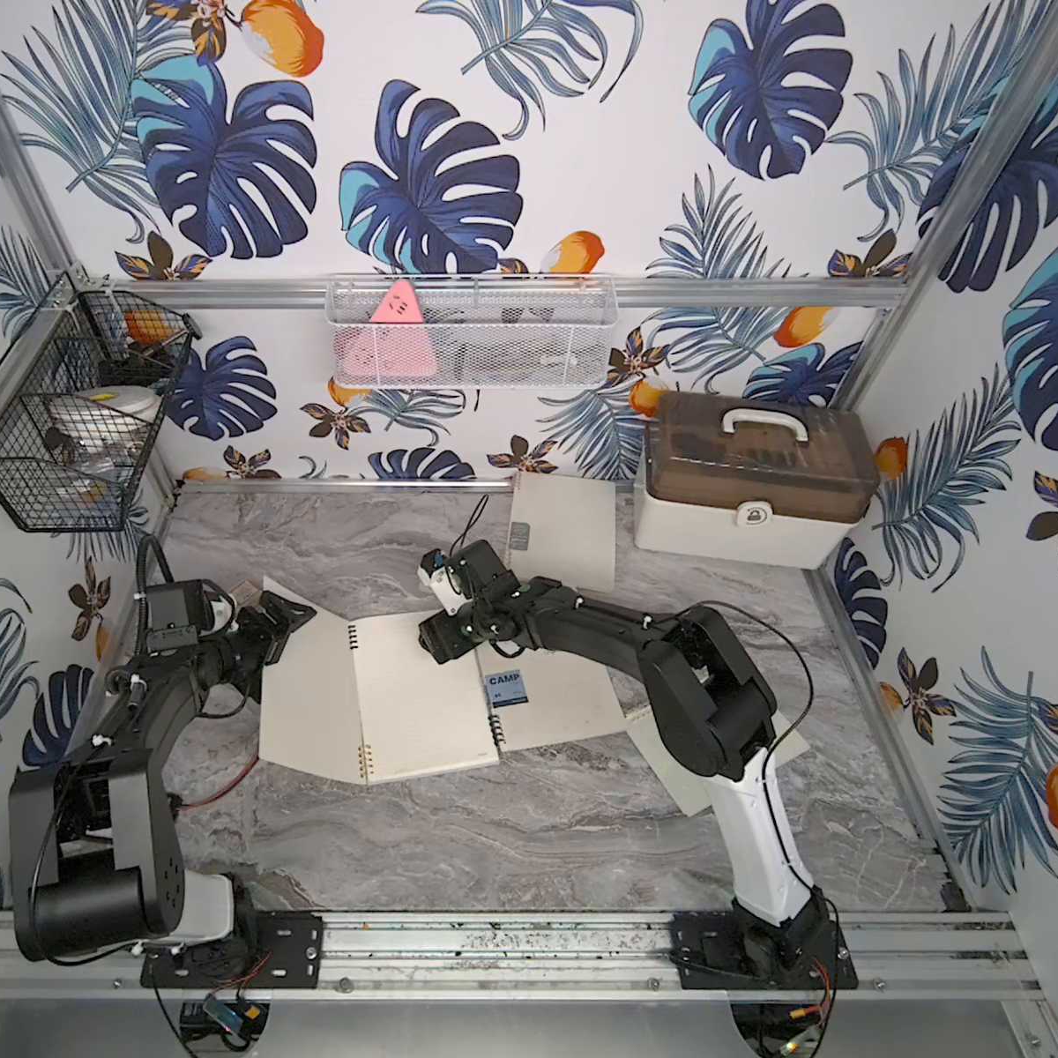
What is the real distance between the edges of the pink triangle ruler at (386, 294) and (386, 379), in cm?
11.4
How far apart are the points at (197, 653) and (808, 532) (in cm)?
90.3
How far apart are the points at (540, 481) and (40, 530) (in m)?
0.82
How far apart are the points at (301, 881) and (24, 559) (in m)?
0.52
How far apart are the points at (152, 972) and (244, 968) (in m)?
0.12
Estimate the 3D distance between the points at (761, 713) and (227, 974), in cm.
61.8
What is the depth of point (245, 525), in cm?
118.1
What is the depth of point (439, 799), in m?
0.88
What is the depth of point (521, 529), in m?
1.17
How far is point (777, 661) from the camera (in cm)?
100.1
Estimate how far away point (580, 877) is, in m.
0.82
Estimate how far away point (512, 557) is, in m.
1.12
